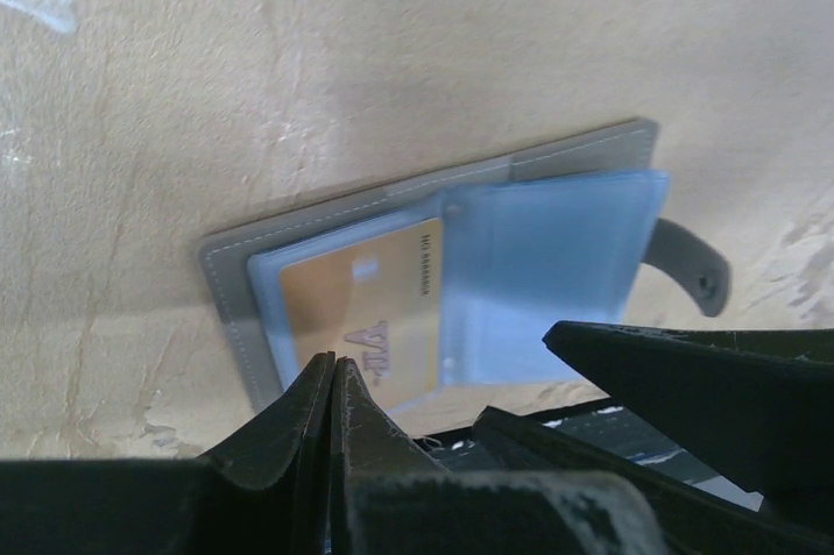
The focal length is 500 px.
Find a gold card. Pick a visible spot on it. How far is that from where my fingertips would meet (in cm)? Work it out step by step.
Where the fingertips would meet: pixel (334, 365), depth ~ 14.8 cm
Gold card: pixel (362, 291), depth ~ 16.2 cm
Forward = object depth - fingertip depth = 16.2 - 14.8 = 1.4 cm
Right of the fingertips ~ 0.8 cm
Down from the fingertips ~ -2.2 cm
Straight-line distance = sqrt(forward**2 + right**2 + down**2) = sqrt(1.4**2 + 0.8**2 + (-2.2)**2) = 2.7 cm
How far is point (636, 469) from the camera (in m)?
0.114
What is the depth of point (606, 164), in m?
0.179
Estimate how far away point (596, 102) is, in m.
0.163
